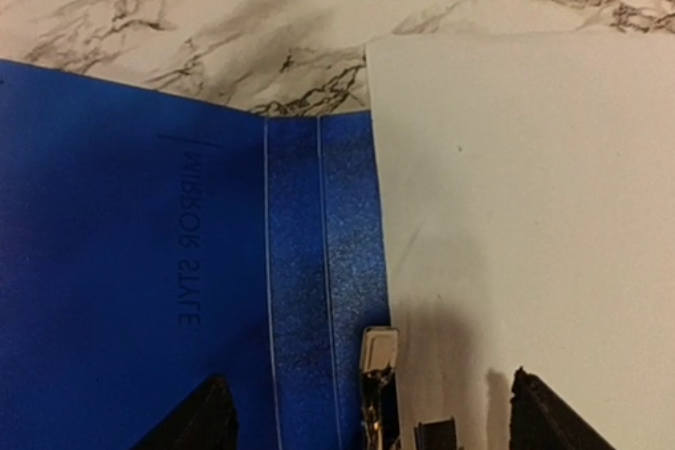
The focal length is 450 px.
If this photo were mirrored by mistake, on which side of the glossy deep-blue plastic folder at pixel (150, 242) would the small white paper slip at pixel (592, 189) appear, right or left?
left
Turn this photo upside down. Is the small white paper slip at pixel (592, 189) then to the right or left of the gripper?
left
